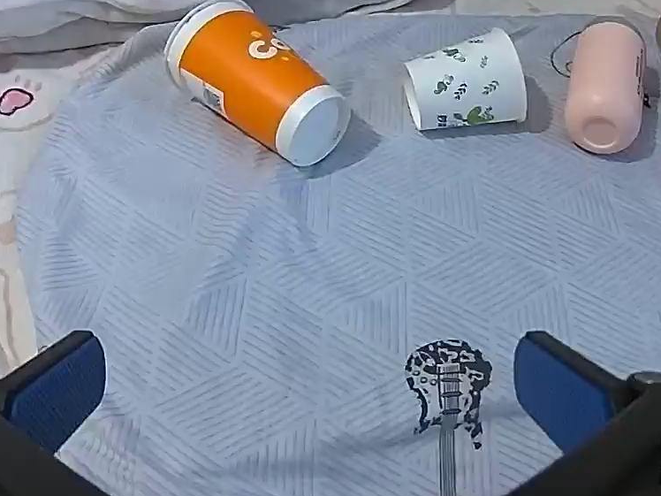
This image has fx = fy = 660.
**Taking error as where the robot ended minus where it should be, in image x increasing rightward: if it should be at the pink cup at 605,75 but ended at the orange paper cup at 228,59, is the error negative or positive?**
negative

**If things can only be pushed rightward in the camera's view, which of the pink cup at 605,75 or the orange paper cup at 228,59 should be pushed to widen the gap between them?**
the pink cup

